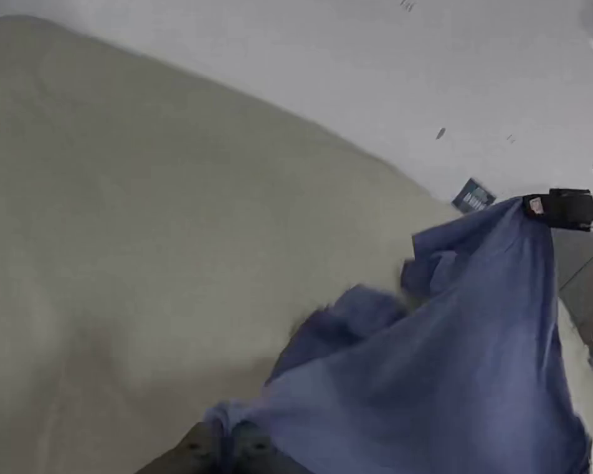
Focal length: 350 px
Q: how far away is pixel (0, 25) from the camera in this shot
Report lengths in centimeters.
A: 58.5 cm
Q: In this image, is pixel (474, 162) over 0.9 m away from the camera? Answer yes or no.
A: Yes
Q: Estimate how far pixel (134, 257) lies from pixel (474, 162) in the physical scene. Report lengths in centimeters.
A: 127.0 cm
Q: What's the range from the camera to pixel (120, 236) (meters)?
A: 0.286 m
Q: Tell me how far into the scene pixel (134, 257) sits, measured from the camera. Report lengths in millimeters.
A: 278 mm
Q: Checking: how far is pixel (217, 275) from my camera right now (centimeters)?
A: 31.7 cm
